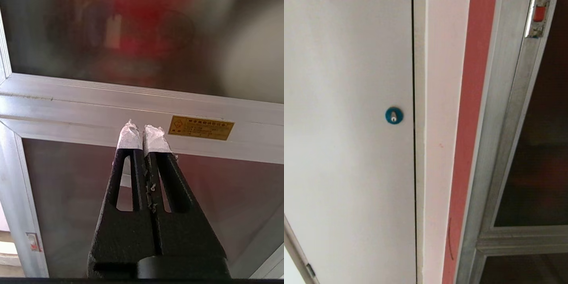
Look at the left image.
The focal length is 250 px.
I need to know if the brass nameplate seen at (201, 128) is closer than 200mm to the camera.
no
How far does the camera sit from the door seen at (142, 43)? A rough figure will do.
316mm from the camera.
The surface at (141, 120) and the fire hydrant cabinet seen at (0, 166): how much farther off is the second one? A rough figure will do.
My estimate is 59mm.
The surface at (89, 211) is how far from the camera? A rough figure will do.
It's 515mm away.
